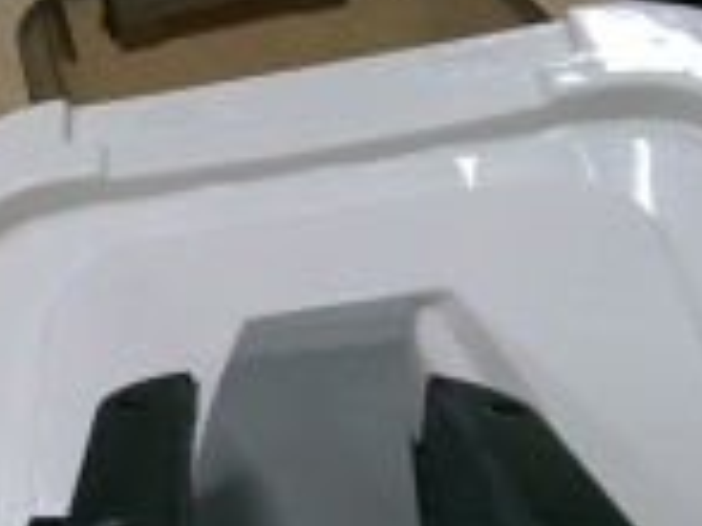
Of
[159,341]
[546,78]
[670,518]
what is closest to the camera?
[670,518]

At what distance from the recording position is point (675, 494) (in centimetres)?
13.2

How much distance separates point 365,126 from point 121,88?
0.756ft

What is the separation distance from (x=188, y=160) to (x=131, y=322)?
0.034 metres

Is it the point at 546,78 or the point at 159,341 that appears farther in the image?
the point at 546,78

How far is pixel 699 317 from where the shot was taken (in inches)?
6.10

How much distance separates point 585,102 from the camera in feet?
0.632

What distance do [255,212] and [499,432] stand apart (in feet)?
0.310

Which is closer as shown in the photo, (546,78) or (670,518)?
(670,518)

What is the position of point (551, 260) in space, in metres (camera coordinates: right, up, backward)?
(0.031, 0.000, -0.169)

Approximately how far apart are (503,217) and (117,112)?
72 millimetres

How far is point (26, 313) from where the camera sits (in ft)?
0.538

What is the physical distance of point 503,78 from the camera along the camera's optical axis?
0.643 feet

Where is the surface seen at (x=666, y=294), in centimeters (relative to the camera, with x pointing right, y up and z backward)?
(4.6, -0.5, -16.1)

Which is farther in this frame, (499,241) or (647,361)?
(499,241)

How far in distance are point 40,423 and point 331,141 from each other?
70 mm

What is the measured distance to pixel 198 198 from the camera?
0.179 meters

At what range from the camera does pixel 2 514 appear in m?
0.137

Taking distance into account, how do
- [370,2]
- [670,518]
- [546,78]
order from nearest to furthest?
1. [670,518]
2. [546,78]
3. [370,2]

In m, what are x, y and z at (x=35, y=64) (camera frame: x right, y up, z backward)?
(-0.105, 0.066, -0.343)

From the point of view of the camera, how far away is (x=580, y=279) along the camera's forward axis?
16.5cm

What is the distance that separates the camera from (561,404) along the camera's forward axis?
14.4 centimetres

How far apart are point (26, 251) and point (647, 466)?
105mm
